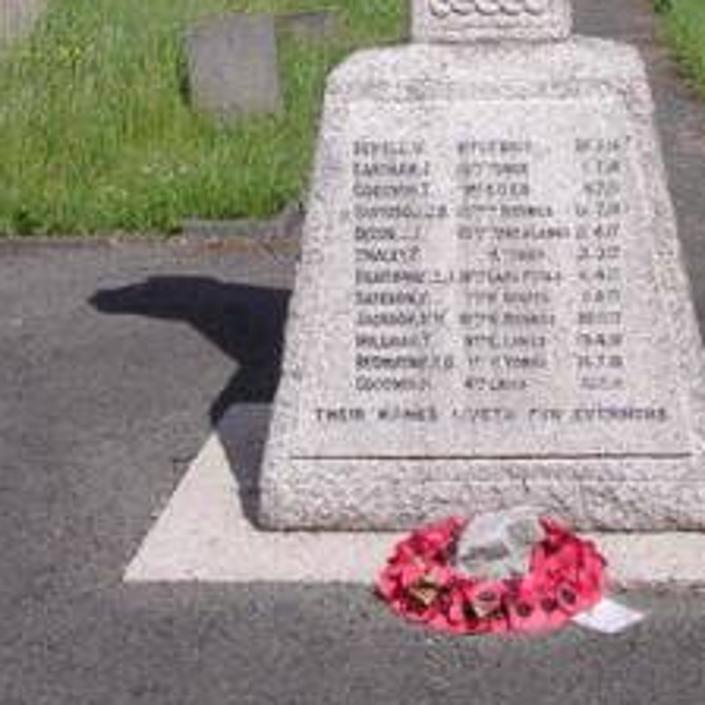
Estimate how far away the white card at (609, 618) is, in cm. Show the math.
Edge pixels: (574, 623), (644, 616)
Real size: about 16.5 cm
Size in the image = sqrt((644 - 574)^2 + (623 - 616)^2) = 70 px
Focal length: about 1880 px
Depth = focal length * real size / size in the image = 1880 * 16.5 / 70 = 443.1 cm
